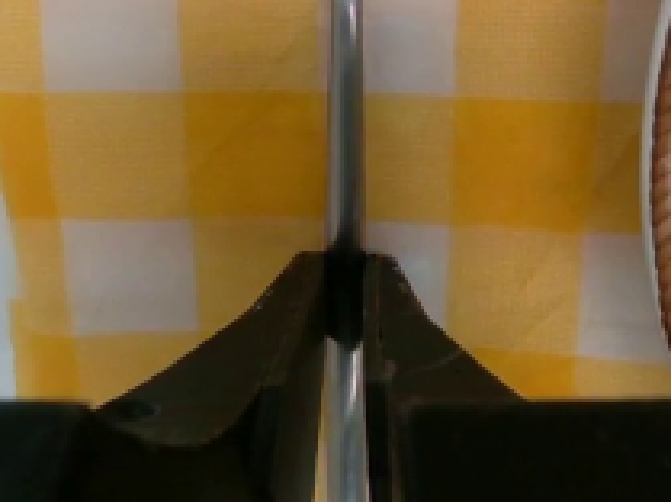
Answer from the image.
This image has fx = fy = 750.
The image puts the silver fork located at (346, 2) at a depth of 13.3cm.
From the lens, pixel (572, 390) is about 14.8cm away.
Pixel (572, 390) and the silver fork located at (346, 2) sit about 8.6cm from each other.
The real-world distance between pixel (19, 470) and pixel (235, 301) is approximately 12.3cm.
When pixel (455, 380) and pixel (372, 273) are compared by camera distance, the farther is pixel (372, 273).
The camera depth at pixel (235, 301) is 15.7cm.
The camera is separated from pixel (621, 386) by 14.5cm.
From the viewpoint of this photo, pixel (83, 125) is 14.8cm away.
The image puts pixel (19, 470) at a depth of 3.4cm.
